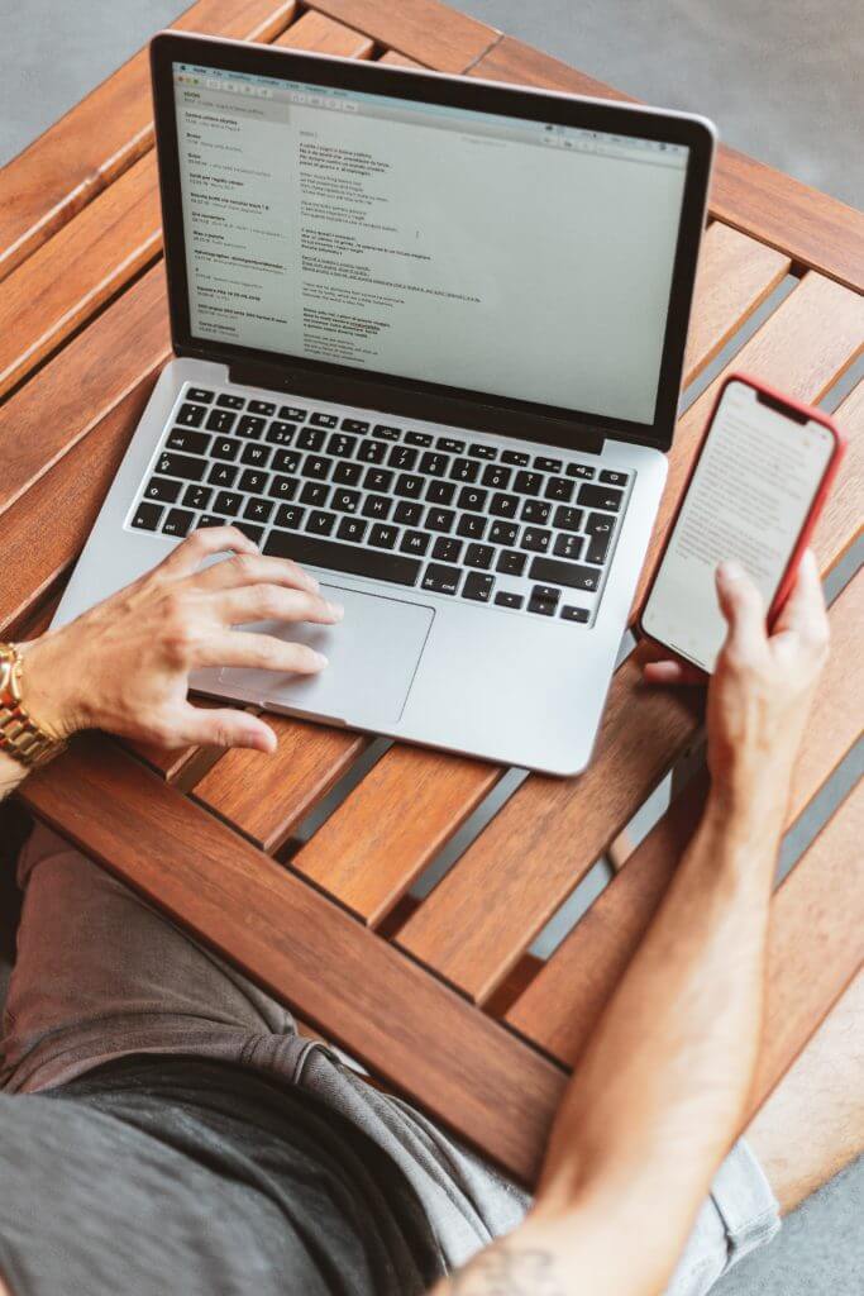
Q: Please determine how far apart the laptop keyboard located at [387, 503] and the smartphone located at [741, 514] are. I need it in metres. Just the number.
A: 0.227
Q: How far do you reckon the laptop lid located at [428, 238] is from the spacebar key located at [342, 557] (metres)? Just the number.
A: 0.188
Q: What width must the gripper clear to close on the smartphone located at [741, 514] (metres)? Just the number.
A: 0.068
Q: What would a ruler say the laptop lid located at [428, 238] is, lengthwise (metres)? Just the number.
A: 0.306
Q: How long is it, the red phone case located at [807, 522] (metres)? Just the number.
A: 0.141
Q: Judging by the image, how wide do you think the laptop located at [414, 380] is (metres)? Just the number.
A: 0.315
